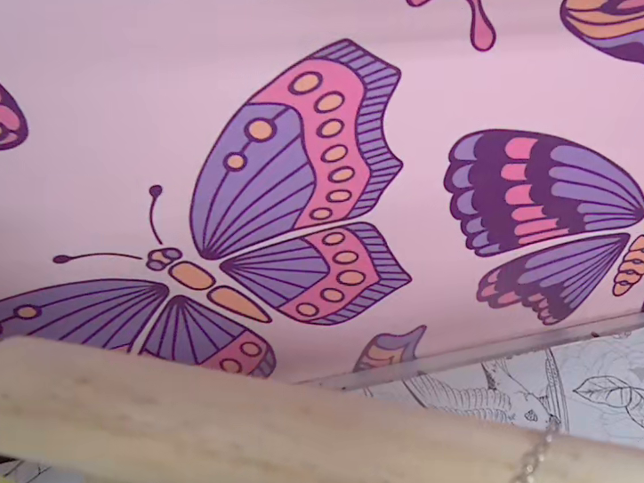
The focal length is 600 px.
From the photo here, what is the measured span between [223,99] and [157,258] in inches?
3.86

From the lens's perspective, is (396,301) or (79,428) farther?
(396,301)

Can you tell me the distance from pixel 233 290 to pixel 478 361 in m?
0.177

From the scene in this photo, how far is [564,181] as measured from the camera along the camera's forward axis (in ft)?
1.241

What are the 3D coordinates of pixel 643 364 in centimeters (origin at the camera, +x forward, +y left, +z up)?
(39.3, -23.1, -8.3)

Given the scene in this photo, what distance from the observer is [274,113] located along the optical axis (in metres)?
0.328

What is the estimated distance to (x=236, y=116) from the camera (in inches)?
12.85

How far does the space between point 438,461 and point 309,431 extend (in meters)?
0.020

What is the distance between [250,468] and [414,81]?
269 millimetres

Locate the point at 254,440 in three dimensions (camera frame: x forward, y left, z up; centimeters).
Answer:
(9.3, 0.9, -2.8)

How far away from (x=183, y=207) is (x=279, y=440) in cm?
27.0

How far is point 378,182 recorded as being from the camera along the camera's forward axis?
14.14 inches

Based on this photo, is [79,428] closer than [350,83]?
Yes

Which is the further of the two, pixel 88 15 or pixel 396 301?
pixel 396 301

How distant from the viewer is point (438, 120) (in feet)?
1.123

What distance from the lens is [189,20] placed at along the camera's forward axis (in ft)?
0.985

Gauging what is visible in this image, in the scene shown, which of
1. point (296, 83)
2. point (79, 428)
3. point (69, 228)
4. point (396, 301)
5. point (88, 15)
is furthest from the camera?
point (396, 301)

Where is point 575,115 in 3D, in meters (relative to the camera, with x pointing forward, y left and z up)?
(0.353, -0.159, 0.075)

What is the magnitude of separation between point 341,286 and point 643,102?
22.7 cm

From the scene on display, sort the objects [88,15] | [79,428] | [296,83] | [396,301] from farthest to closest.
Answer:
1. [396,301]
2. [296,83]
3. [88,15]
4. [79,428]

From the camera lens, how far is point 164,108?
12.62 inches

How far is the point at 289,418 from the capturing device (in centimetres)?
9.4

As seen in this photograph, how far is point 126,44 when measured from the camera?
0.996 ft
